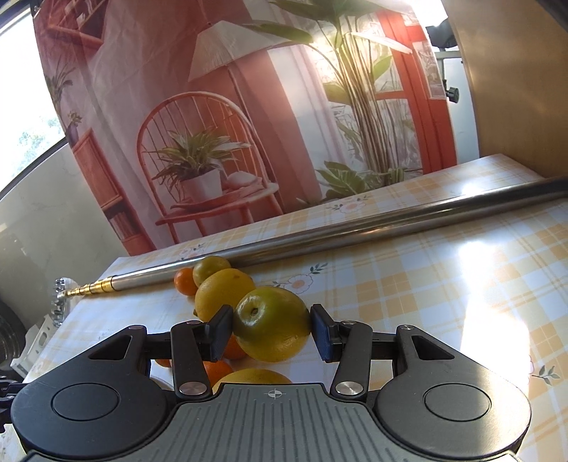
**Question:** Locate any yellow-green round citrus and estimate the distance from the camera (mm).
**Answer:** 272,323, 122 mm

